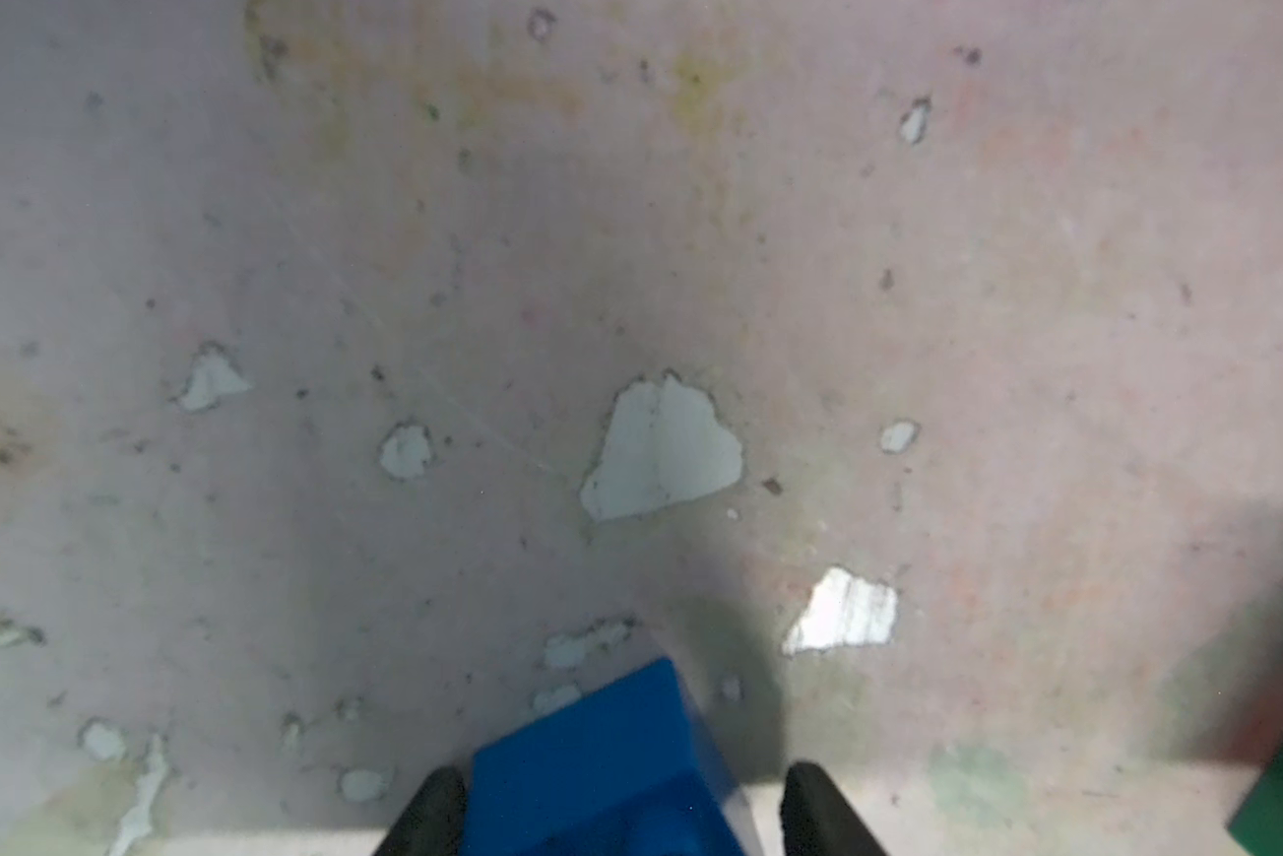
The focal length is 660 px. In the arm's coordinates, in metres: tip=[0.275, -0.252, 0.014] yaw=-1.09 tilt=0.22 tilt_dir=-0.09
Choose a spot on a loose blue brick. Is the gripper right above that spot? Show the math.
Loose blue brick: at (588, 812)
Where the gripper would land: (624, 772)
Gap right in the picture ~ -0.007 m
Gap up in the picture ~ 0.011 m (as if seen from straight overhead; perspective puts the point's pixel below the landing spot)
Picture right, in the arm's axes = (cos(yaw), sin(yaw)) = (cos(-1.09), sin(-1.09)) = (0.462, -0.887)
Picture up, in the arm's axes = (-sin(yaw), cos(yaw)) = (0.887, 0.462)
Move = gap right * picture right + gap up * picture up = -0.007 * (0.462, -0.887) + 0.011 * (0.887, 0.462) = (0.007, 0.011) m
Target = tip + move = (0.275, -0.252) + (0.007, 0.011) = (0.282, -0.241) m
Length of the move = sqrt(0.007**2 + 0.011**2) = 0.013 m
Lined up (within 0.02 m)? 0.013 < 0.02, so yes
